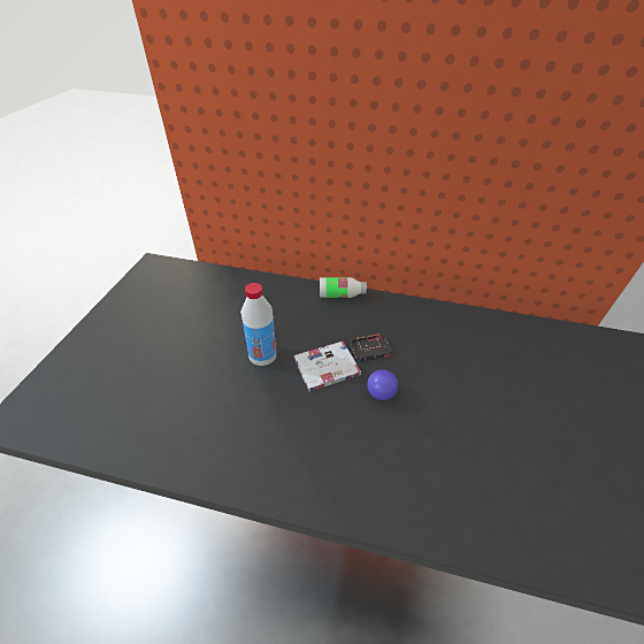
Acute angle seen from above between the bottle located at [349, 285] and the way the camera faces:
89 degrees
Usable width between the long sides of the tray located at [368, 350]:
0.050 m
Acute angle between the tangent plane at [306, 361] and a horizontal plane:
2 degrees
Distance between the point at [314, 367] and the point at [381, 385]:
0.146 m
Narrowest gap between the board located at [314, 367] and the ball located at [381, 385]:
0.032 m
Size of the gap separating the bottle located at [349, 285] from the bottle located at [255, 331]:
0.176 m
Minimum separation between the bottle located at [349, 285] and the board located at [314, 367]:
0.138 m
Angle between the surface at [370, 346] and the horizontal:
1 degree
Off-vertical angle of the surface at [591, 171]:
0 degrees
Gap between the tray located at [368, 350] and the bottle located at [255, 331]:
0.155 m
